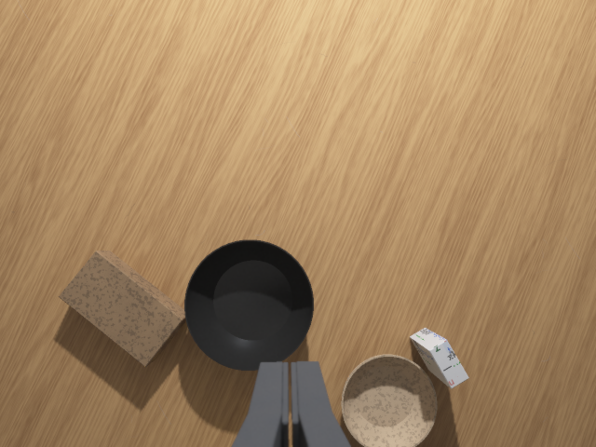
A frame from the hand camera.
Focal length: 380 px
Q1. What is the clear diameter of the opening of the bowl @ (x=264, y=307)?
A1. 5 in

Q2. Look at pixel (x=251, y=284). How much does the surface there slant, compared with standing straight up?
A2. 90 deg

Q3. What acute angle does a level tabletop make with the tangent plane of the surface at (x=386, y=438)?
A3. 45 deg

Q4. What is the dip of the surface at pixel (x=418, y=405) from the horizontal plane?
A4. 39 deg

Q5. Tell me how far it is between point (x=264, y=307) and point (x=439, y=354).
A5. 7 in

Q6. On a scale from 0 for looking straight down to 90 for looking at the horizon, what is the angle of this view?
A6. 5 deg

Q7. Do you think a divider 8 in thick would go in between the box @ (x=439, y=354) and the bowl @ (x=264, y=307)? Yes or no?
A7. no

